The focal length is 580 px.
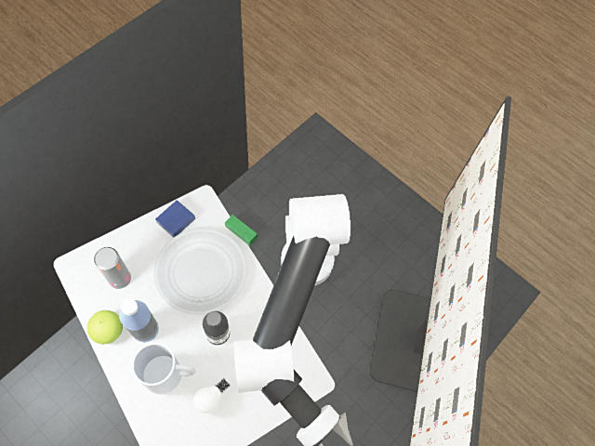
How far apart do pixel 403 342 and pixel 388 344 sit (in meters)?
0.035

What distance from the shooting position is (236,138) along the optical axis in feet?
6.614

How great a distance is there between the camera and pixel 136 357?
46.06 inches

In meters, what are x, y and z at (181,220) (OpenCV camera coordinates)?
(-0.280, -0.006, 1.396)

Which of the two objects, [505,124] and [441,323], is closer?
[505,124]

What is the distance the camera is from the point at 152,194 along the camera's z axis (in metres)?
1.827

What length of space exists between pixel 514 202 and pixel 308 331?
1519mm

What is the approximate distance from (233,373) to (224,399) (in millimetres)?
58

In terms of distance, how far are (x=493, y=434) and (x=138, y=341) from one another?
140.4 centimetres

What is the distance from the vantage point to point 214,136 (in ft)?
6.170

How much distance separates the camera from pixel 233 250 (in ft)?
4.530

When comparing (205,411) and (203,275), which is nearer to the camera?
(205,411)

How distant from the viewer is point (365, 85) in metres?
2.717

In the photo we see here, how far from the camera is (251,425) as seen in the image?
1.225 metres

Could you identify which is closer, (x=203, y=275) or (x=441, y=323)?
(x=441, y=323)

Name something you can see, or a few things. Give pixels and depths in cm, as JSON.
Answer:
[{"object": "monitor", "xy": [450, 307], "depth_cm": 102.1}, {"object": "block", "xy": [241, 229], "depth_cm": 139.2}, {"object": "can", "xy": [112, 268], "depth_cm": 122.7}, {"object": "bulb", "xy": [209, 397], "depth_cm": 119.6}]

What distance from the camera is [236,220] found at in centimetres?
140.2

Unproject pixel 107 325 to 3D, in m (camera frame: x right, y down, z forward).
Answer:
(-0.407, 0.220, 1.233)
